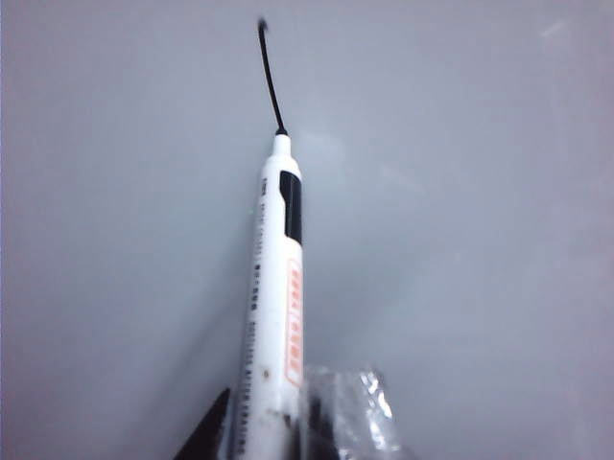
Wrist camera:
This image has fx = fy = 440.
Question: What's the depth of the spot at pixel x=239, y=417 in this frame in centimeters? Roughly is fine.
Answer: 9 cm

